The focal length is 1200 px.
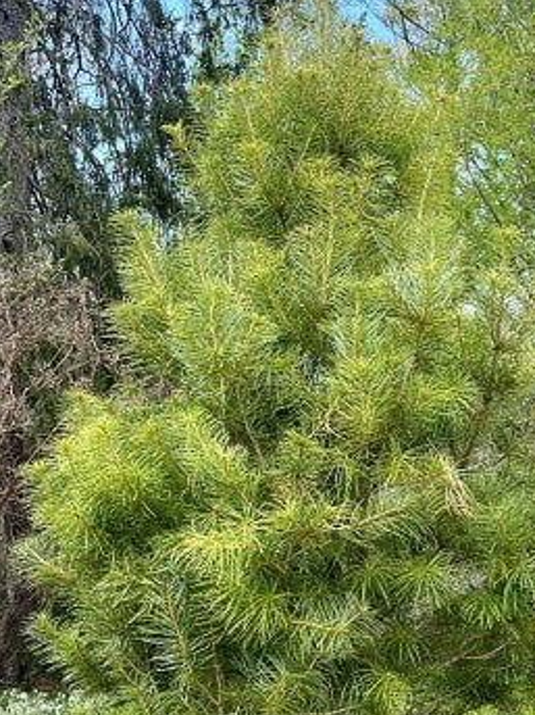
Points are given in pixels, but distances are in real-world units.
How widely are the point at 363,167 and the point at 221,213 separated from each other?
0.42 meters

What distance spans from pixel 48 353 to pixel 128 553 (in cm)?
853

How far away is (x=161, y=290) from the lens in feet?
9.98

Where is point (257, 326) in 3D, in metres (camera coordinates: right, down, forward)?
(-0.02, -0.07, 2.87)

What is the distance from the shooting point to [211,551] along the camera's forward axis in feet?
8.36

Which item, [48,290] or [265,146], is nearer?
[265,146]

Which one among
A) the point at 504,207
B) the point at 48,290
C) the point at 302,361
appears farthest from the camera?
the point at 504,207

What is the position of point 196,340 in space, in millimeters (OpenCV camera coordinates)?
(-164, -34, 2855)

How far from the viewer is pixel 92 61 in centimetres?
1283

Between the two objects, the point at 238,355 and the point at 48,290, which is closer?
the point at 238,355

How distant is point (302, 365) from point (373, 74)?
0.90 m

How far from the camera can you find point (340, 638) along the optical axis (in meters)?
2.59

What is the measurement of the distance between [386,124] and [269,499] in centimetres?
116

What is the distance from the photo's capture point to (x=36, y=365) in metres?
10.9

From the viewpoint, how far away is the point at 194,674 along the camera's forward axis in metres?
2.69

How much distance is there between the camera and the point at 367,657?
277cm

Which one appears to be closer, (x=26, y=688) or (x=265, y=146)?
(x=265, y=146)

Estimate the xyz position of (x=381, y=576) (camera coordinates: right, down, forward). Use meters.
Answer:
(0.26, 0.50, 2.69)

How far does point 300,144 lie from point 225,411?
0.83 meters

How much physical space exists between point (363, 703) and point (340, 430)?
64 cm

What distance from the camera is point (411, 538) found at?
2762mm

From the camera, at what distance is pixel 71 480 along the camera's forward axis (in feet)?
9.59

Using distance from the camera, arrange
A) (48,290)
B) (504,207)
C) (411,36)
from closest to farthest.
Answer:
(48,290) → (504,207) → (411,36)
